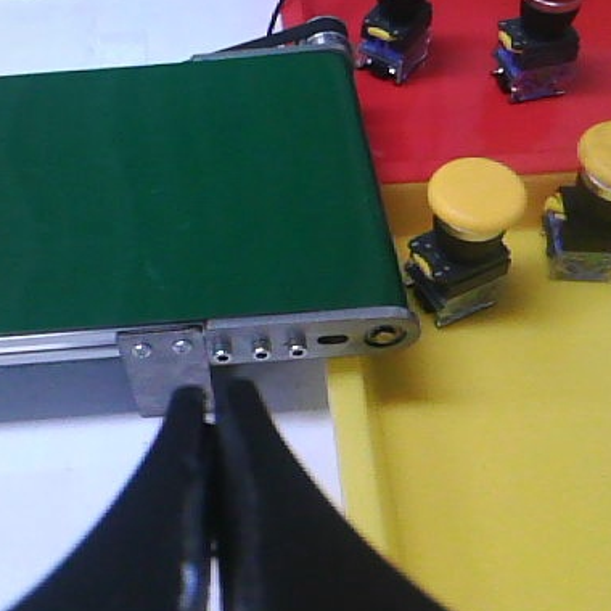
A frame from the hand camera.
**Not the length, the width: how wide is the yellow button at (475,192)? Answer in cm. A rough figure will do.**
4 centimeters

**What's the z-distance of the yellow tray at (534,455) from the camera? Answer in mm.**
325 millimeters

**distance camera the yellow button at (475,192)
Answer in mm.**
314 millimeters

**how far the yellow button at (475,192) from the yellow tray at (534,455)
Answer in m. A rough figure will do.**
0.11 meters

